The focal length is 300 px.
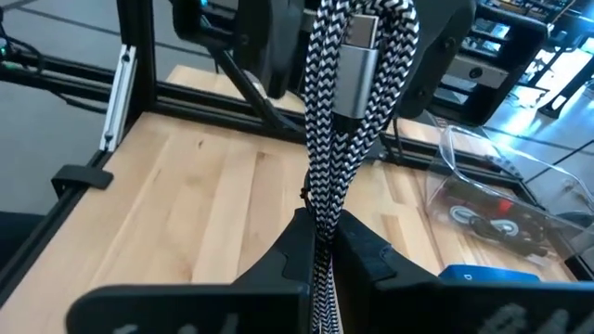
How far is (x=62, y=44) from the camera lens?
6.585 ft

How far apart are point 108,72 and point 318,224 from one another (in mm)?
553

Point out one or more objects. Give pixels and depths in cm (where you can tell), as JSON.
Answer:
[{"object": "black-and-white braided USB-C cable", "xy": [343, 139]}, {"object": "silver plug", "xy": [357, 69], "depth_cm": 7.5}]

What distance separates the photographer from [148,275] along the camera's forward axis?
30.8 cm

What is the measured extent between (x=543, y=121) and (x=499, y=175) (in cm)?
380.7

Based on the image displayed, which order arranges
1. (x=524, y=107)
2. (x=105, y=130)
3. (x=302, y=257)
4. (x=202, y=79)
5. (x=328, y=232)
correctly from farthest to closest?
1. (x=524, y=107)
2. (x=202, y=79)
3. (x=105, y=130)
4. (x=328, y=232)
5. (x=302, y=257)

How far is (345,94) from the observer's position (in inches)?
3.05

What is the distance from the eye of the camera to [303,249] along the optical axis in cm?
7.3

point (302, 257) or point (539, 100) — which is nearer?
point (302, 257)

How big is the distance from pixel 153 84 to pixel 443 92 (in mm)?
438

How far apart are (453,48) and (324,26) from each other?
9.6cm

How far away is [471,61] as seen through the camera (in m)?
0.157

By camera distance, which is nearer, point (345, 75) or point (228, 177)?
point (345, 75)

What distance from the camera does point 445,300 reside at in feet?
0.128

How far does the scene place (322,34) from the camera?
0.074 metres

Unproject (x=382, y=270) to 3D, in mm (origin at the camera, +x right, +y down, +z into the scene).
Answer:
(19, 22, 64)

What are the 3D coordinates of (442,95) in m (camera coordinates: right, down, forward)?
(0.083, -0.041, 0.167)

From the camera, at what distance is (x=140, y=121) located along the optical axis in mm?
471
